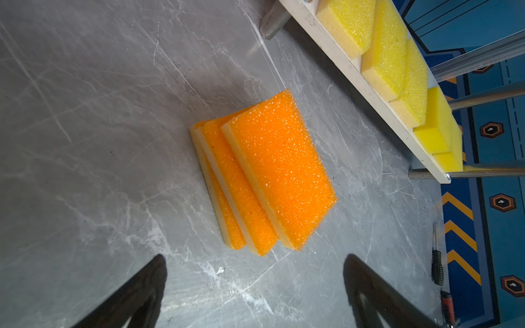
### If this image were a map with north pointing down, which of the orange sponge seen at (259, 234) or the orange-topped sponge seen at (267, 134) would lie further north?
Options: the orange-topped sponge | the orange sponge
the orange sponge

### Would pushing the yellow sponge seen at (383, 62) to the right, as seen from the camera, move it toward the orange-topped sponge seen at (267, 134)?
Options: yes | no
no

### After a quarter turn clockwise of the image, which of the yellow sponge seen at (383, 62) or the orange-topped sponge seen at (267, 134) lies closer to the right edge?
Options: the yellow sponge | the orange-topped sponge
the yellow sponge

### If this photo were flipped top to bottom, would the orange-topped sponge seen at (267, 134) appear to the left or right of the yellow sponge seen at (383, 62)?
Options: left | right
left

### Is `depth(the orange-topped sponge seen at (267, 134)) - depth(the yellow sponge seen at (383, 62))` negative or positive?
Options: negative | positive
negative

